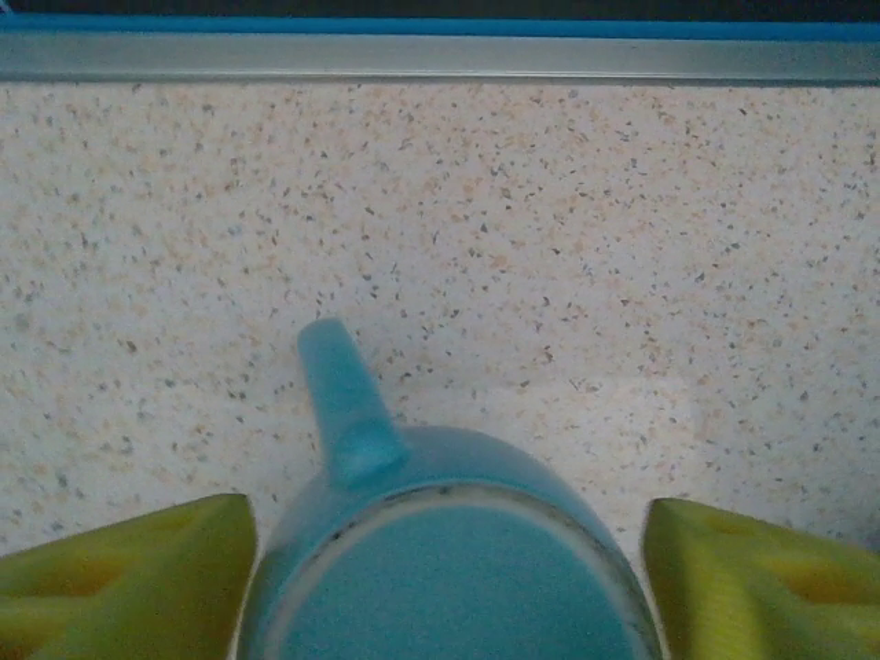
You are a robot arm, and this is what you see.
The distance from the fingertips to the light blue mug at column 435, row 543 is 1.0 in.
